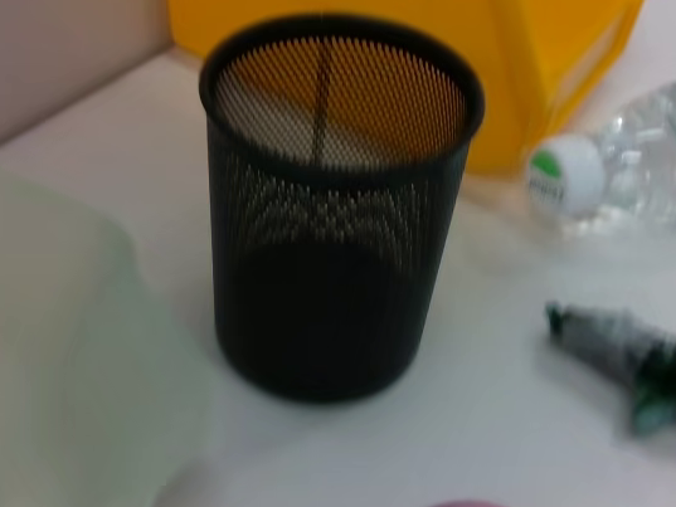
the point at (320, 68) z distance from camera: 263 mm
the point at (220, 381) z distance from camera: 271 mm
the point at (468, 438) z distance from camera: 264 mm
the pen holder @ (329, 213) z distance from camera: 208 mm
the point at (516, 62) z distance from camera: 305 mm
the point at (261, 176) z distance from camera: 204 mm
